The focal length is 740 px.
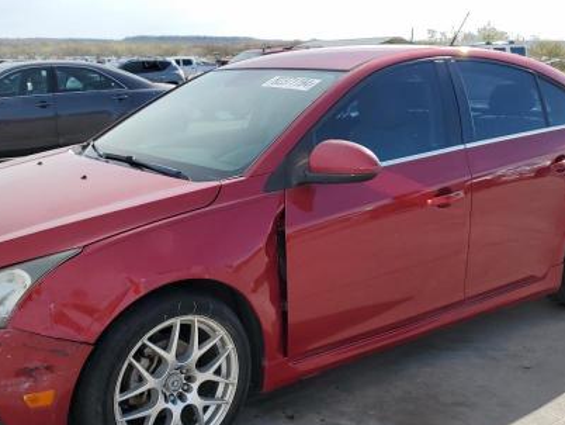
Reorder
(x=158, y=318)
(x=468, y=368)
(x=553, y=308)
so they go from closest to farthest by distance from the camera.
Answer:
(x=158, y=318) → (x=468, y=368) → (x=553, y=308)

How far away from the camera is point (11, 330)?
7.97ft

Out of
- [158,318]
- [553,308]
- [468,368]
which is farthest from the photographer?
[553,308]

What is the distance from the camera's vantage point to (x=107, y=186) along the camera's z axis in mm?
3053

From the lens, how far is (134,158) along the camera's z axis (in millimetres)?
3457

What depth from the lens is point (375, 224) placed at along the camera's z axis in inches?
128

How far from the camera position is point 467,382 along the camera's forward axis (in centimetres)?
365

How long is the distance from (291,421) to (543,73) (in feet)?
8.07

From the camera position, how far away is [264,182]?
2.99m

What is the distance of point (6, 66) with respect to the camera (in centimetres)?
985

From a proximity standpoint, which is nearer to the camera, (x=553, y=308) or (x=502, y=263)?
(x=502, y=263)

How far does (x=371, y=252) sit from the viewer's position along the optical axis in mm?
3253

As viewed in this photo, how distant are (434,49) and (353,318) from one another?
1.49m

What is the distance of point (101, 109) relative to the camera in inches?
402

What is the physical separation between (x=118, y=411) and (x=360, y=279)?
3.87 feet

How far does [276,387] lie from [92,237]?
1049mm

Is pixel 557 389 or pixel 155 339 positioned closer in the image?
pixel 155 339

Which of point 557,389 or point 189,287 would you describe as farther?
point 557,389

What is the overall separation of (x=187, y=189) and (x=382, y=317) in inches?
44.1

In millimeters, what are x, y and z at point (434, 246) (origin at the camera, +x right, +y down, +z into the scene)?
(709, 160, 3495)

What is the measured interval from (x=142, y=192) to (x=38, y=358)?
0.78 meters

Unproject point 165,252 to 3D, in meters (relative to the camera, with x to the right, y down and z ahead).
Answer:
(-0.43, 0.15, 2.66)

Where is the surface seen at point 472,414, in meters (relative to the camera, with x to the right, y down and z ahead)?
(0.84, 0.89, 3.34)
